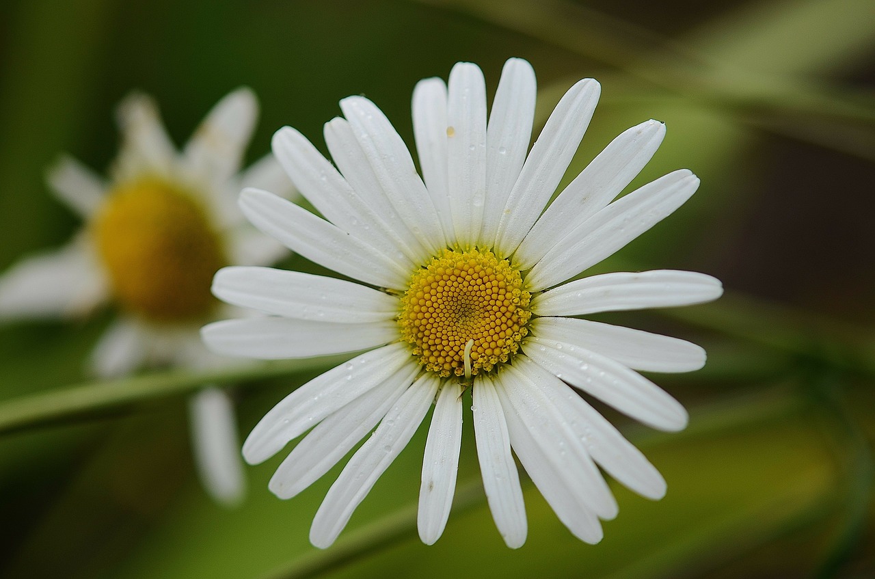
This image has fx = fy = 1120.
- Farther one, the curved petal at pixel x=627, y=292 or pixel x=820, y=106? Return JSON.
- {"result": "pixel x=820, y=106"}
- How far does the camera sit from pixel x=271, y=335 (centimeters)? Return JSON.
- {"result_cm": 10.3}
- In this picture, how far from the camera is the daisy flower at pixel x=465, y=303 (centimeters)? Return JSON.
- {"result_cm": 10.7}
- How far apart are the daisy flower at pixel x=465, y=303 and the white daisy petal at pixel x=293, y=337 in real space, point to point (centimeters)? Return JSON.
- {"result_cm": 1.7}
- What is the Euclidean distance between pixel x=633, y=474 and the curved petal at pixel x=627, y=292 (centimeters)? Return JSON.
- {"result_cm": 1.5}
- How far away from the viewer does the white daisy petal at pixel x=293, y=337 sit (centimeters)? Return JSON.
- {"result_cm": 10.4}
